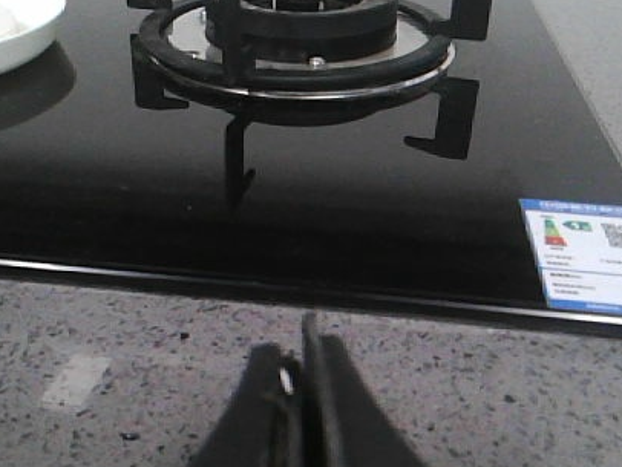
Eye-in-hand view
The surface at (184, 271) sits 9 inches from the camera.
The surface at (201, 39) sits 16 inches from the camera.
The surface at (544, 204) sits 11 inches from the camera.
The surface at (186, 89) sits 15 inches from the camera.
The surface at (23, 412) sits 8 inches from the camera.
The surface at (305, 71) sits 14 inches from the camera.
